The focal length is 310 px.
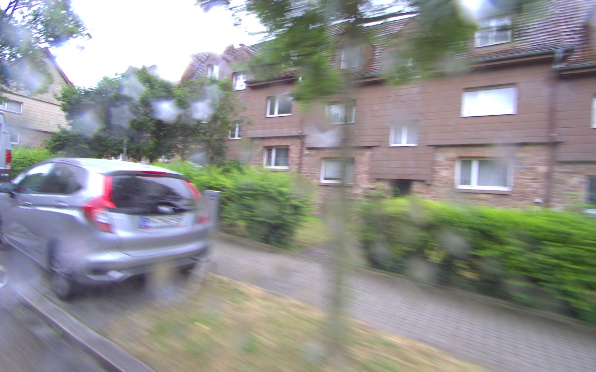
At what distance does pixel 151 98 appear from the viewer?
12177 millimetres

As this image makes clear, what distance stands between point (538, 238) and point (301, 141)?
1216 centimetres

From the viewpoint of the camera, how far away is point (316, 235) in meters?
8.59

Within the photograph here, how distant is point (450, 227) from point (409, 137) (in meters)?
8.87

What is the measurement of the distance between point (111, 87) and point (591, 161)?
666 inches

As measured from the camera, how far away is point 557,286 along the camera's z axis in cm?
419

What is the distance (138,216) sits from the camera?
3454 mm

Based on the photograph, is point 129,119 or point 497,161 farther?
point 129,119

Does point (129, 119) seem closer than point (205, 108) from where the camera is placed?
No

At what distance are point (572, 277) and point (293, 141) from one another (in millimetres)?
12979

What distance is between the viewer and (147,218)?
3.47 metres

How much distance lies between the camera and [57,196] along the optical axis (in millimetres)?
3534

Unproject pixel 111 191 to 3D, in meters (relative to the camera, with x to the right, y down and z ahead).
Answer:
(-2.02, -0.03, 3.28)

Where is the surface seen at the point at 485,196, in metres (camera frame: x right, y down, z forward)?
(6.92, 0.06, 11.41)

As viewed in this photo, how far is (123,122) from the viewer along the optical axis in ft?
43.1

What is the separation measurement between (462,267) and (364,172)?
878 centimetres

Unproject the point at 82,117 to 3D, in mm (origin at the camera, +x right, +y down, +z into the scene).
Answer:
(-8267, -2819, 11692)

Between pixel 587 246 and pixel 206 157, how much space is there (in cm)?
1218

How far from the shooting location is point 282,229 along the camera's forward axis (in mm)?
6833

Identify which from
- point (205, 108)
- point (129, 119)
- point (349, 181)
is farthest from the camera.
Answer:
point (129, 119)

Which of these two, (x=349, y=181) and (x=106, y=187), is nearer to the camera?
(x=349, y=181)

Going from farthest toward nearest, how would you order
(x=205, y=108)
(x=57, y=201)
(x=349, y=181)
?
1. (x=205, y=108)
2. (x=57, y=201)
3. (x=349, y=181)

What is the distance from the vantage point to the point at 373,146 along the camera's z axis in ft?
44.3
